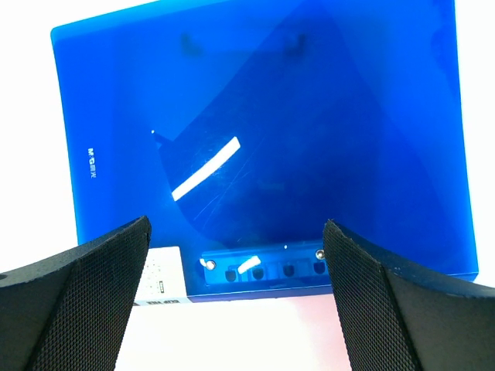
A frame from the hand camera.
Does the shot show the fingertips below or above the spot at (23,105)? below
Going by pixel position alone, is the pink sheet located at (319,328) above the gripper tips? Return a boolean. false
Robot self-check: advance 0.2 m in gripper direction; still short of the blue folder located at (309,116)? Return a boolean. false
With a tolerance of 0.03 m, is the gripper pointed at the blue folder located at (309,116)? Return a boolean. false
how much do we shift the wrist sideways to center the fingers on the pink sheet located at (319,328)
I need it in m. 0.066 m to the right
